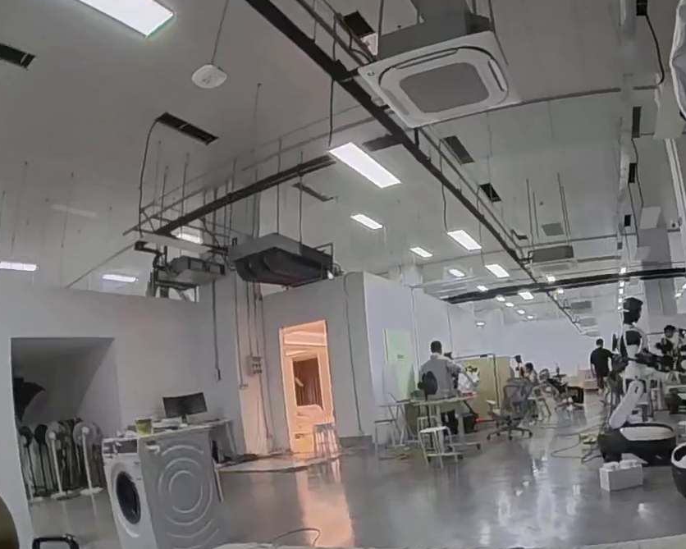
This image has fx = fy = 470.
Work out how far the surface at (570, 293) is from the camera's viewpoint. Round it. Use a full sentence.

The camera sees the surface at (570, 293) at a depth of 23 ft.

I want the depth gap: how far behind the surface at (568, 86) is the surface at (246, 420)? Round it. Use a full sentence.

The front-to-back separation from the surface at (568, 86) back to the surface at (246, 420) is 6 ft.

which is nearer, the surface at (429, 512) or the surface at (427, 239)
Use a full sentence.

From the camera's viewpoint, the closer of the surface at (429, 512) and the surface at (427, 239) is the surface at (429, 512).

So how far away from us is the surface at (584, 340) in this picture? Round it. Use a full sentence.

The camera depth at the surface at (584, 340) is 22 ft.

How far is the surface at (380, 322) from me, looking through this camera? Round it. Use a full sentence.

By my estimate, the surface at (380, 322) is 26 ft from the camera.

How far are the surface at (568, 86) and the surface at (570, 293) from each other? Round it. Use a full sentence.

The estimated distance from the surface at (570, 293) to the surface at (568, 86) is 11 ft.

